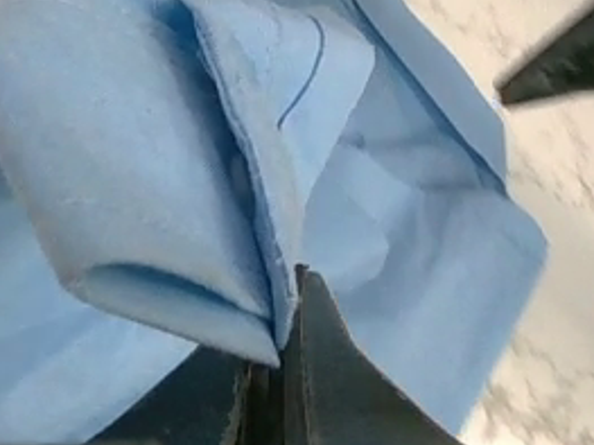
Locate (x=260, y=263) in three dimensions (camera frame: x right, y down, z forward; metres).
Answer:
(-0.005, 0.005, 0.111)

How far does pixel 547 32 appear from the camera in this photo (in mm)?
587

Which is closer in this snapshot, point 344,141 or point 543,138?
point 344,141

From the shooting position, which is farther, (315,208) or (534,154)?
(534,154)

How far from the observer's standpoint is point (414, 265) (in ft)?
1.454

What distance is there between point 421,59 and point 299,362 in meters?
0.397

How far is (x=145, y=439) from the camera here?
81 mm

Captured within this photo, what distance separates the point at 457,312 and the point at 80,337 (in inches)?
7.95

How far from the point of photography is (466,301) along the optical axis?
461 millimetres

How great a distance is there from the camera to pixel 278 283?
0.110 metres

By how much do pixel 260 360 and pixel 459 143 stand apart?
0.409 metres

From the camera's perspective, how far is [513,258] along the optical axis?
48.4 centimetres

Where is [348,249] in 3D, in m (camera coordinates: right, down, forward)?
(0.024, 0.012, 0.419)

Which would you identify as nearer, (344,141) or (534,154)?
(344,141)

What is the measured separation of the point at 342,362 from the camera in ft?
0.336

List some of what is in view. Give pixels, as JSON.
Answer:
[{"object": "bunched shirt", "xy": [95, 159]}]

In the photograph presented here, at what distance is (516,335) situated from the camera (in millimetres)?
506
